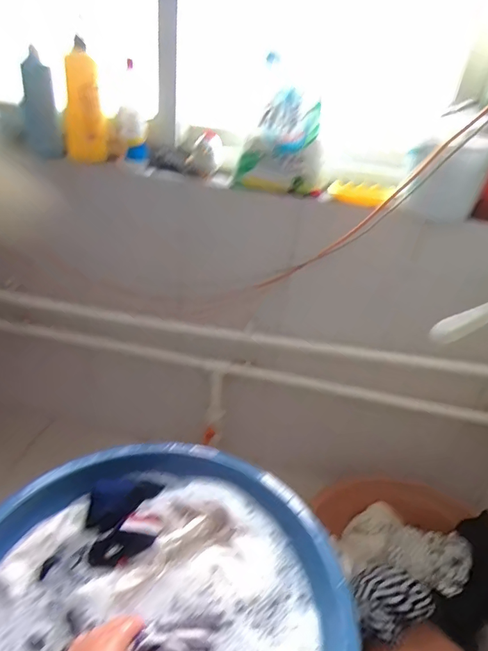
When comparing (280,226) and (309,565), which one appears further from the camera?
(280,226)

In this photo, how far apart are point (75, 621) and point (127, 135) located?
82.6 cm

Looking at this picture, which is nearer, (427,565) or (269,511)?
(269,511)

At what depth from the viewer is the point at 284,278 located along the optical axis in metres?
0.907

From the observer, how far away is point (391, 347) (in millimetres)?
1000

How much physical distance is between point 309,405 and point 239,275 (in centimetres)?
44.5

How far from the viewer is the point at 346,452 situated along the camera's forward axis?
4.209 feet

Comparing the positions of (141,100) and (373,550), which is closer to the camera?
(141,100)

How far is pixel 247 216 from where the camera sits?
90.6 centimetres

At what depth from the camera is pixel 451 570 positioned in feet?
2.867

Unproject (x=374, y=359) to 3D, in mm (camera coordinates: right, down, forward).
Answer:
(318, 82, 1039)

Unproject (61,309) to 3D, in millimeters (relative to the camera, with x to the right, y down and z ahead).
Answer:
(-531, -46, 1240)

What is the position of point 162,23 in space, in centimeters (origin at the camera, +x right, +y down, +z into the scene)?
(-16.0, -59.3, 83.4)

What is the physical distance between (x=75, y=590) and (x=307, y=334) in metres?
0.673

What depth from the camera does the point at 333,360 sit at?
42.10 inches

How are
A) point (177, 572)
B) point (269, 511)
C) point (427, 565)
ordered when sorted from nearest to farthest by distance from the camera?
point (177, 572)
point (269, 511)
point (427, 565)

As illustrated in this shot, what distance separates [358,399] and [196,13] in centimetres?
97.1

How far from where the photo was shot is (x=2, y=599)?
1.762 ft

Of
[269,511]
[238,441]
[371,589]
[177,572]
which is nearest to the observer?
[177,572]

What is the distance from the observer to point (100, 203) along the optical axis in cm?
113.1

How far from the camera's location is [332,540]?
0.940 meters

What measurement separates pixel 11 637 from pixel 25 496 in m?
0.169

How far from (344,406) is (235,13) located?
0.974 m
